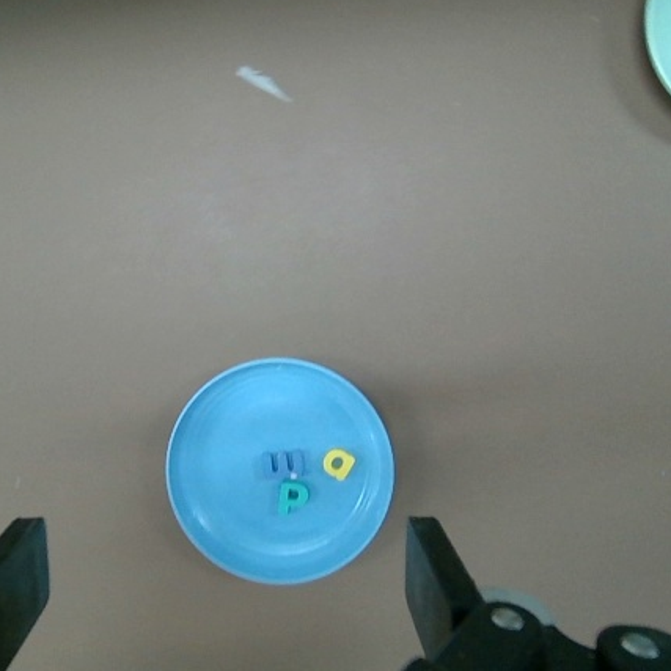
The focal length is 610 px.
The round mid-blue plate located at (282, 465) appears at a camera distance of 21.3 inches.
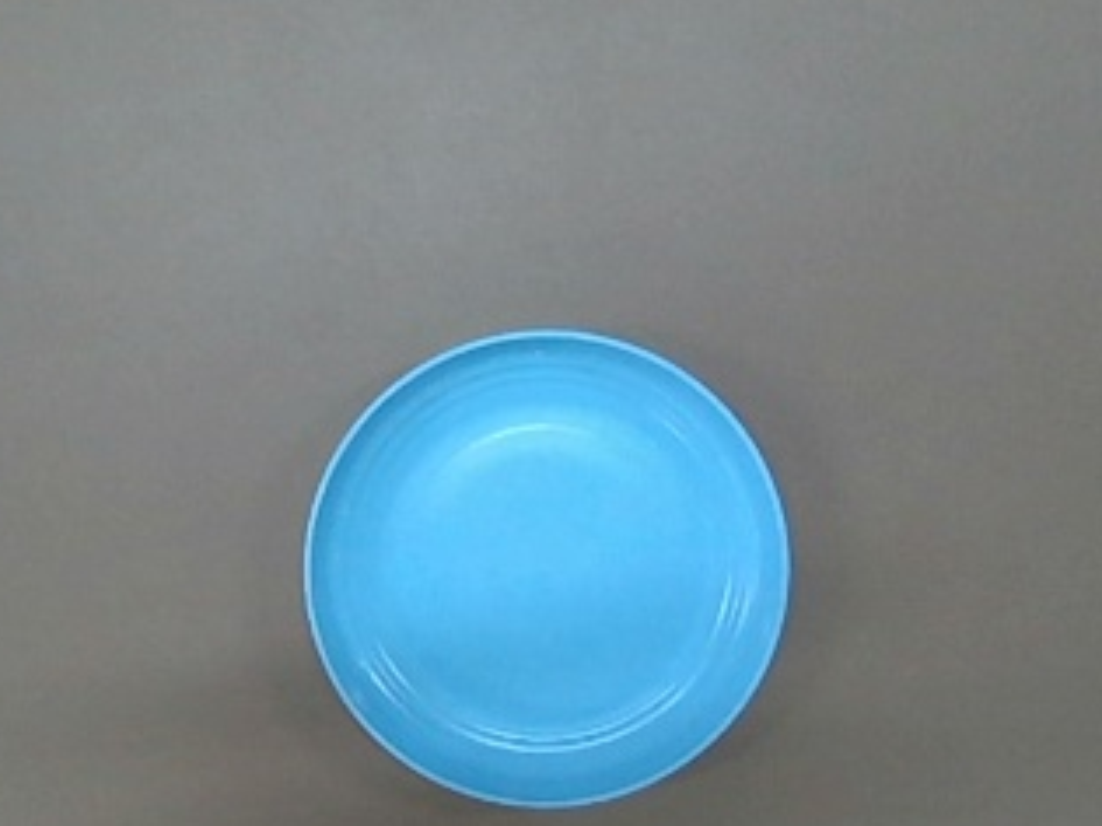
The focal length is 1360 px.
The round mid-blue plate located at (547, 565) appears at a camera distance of 22.5 inches.
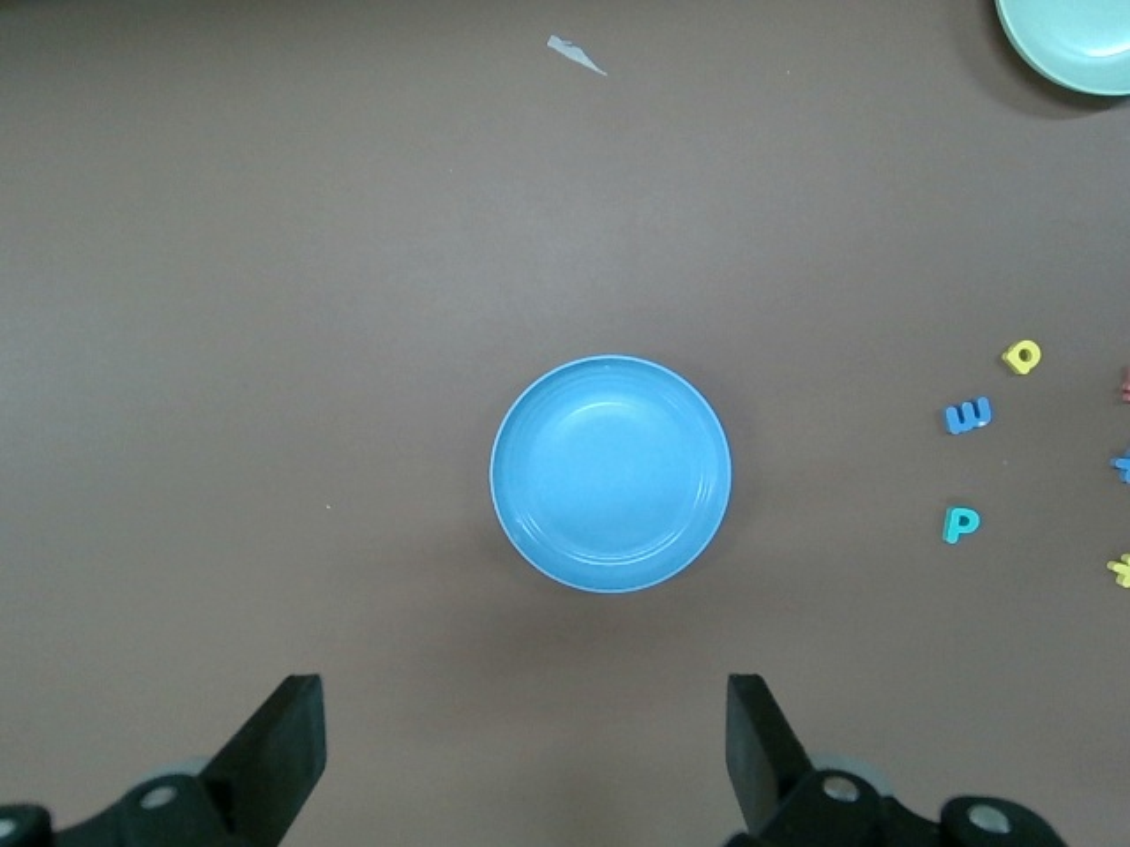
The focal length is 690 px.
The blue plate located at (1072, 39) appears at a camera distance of 21.0 inches.
